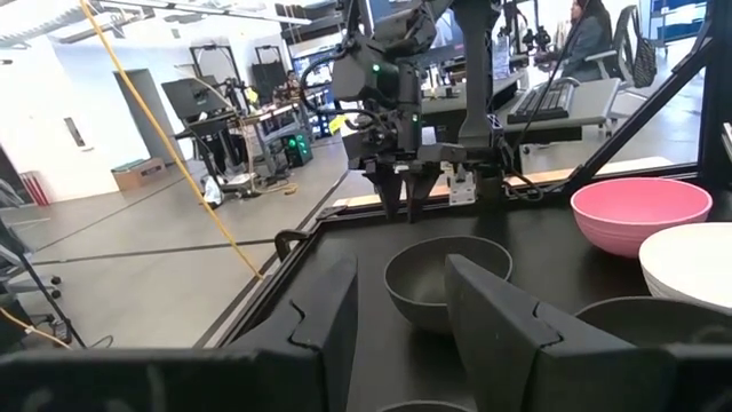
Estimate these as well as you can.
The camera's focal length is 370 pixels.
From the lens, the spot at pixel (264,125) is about 5.24 metres away.
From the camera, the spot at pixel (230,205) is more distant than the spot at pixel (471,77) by 3.86 metres.
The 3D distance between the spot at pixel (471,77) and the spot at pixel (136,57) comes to 6.12 metres.
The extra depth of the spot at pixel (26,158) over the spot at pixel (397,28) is 5.03 metres.
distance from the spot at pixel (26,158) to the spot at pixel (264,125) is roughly 3.70 metres
